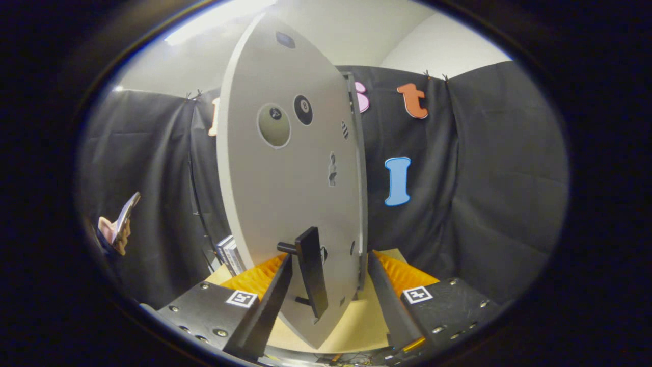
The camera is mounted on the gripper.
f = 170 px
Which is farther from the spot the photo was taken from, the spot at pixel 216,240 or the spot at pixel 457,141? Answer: The spot at pixel 216,240.
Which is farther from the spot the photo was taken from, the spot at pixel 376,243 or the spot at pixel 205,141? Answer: The spot at pixel 376,243.
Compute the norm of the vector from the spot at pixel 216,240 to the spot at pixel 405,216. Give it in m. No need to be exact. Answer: Around 1.18 meters.
